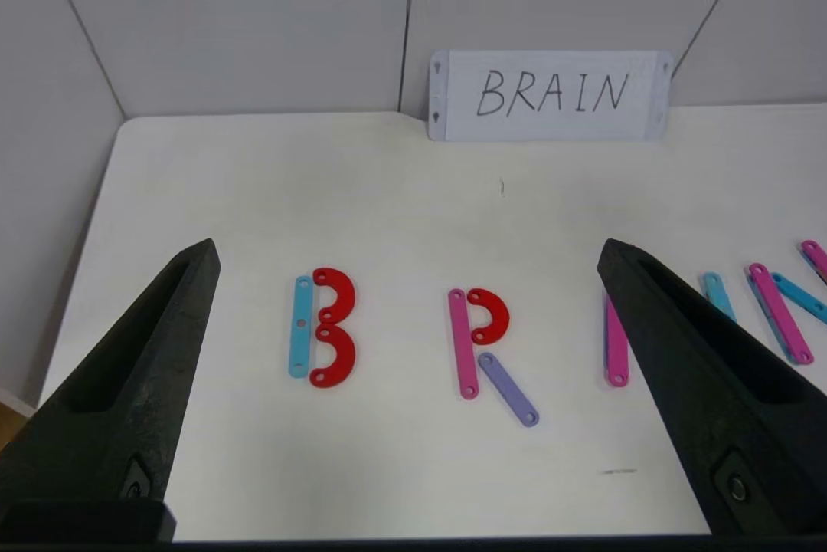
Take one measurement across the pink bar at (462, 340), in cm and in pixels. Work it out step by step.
Actual size ≈ 12.5 cm
Edges: (456, 288), (470, 399)
Size in the image = √((470 − 456)² + (399 − 288)²) = 112 px
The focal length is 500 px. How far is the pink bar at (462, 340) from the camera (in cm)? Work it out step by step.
Distance = focal length × actual size / size in the image = 500 × 12.5 / 112 = 55.8 cm
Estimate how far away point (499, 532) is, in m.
0.437
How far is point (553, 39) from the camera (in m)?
0.649
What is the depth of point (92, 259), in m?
0.578
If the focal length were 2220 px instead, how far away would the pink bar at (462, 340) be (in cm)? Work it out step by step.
Distance = focal length × actual size / size in the image = 2220 × 12.5 / 112 = 247.8 cm
